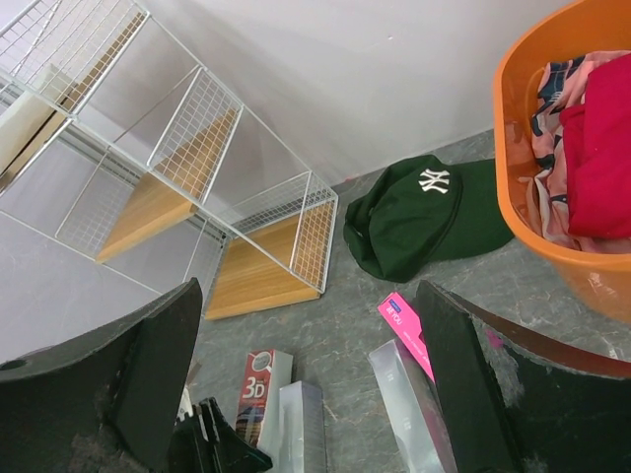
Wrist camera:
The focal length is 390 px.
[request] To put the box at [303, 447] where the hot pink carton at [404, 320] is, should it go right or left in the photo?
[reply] Right.
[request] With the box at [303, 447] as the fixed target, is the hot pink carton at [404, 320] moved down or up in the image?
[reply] Down.
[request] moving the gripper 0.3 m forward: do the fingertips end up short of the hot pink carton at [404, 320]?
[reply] Nope.
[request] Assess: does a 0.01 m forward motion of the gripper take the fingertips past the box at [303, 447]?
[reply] Nope.
